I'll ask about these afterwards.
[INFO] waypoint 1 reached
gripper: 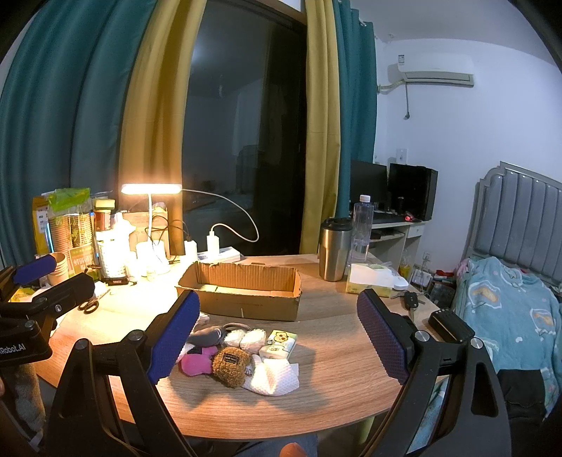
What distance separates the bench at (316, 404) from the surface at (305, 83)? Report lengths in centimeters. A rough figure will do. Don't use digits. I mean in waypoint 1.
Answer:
One hundred forty-two centimetres
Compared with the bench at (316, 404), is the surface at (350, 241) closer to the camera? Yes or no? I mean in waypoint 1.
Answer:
No
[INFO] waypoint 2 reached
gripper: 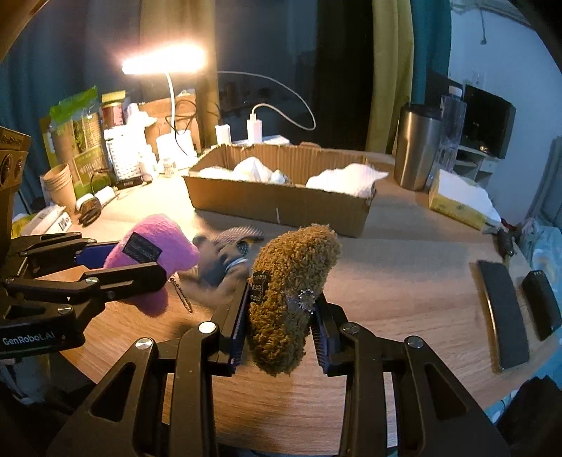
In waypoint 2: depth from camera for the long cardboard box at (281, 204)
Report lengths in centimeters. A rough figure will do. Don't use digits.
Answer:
Twenty-seven centimetres
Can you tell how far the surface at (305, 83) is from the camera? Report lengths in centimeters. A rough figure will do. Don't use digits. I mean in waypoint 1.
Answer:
One hundred nine centimetres
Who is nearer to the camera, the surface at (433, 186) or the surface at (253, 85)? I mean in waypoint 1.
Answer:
The surface at (253, 85)
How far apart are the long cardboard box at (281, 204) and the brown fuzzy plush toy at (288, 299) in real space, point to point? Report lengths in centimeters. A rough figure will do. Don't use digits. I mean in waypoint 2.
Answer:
Nineteen centimetres
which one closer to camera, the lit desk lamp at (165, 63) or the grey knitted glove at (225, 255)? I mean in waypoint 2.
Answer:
The grey knitted glove
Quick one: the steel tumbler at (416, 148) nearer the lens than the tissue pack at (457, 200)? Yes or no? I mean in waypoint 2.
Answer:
No
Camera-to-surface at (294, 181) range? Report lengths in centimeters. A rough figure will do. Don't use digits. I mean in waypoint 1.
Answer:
One hundred twenty-seven centimetres
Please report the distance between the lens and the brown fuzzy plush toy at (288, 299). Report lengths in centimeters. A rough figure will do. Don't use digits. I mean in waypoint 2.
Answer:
Nine centimetres
